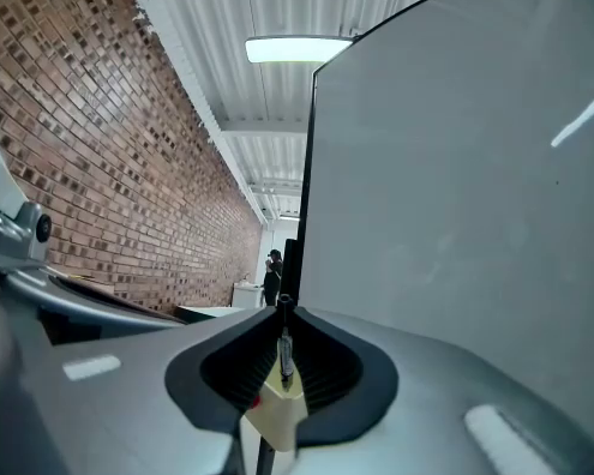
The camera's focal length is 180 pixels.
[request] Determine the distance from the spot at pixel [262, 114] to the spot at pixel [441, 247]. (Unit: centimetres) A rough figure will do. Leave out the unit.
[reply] 254
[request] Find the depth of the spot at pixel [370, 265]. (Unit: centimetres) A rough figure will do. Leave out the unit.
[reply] 23
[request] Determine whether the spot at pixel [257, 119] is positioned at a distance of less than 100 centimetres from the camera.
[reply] No
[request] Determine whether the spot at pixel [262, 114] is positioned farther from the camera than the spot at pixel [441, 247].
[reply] Yes
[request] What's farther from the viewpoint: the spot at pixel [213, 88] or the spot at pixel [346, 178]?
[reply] spot at pixel [213, 88]
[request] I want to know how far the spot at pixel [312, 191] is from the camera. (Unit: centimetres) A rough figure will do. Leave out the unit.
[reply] 35
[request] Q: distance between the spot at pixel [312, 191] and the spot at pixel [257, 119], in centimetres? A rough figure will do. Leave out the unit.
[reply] 238
